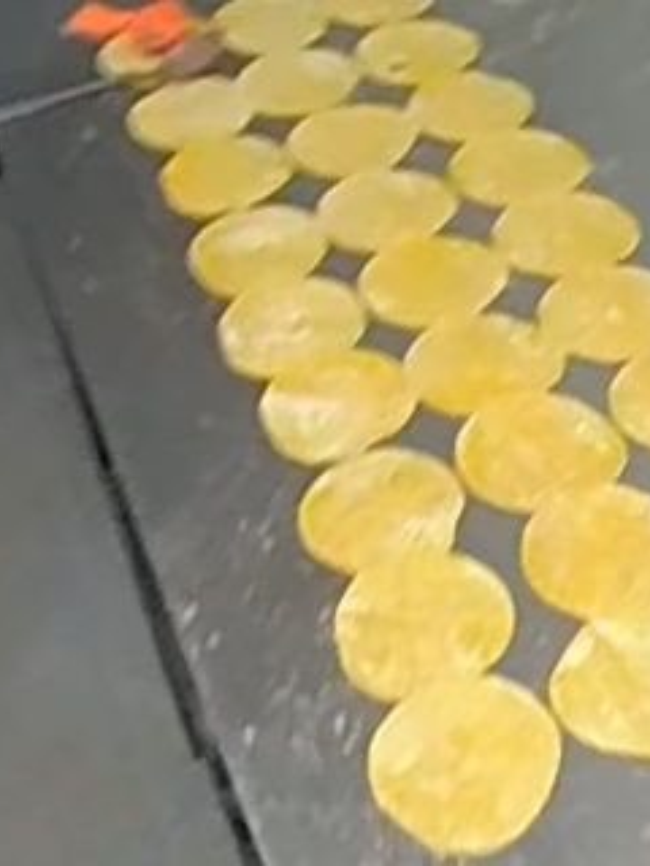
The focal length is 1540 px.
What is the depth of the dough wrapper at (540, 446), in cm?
79.7
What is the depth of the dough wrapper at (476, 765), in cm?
66.8
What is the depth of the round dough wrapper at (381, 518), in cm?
78.2
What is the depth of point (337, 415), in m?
0.84
